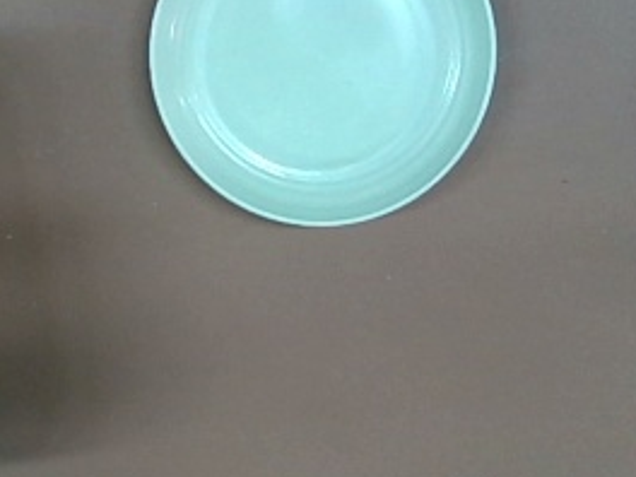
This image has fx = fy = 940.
The photo places the point at (408, 167) at a depth of 22 inches.
The depth of the point at (266, 355) is 24 inches.
In camera coordinates, the point at (391, 54) has a depth of 22 inches.
From where the picture was taken, the point at (126, 124) is about 22 inches away.
Going straight from the point at (391, 54) to the point at (266, 355) covers 8 inches.
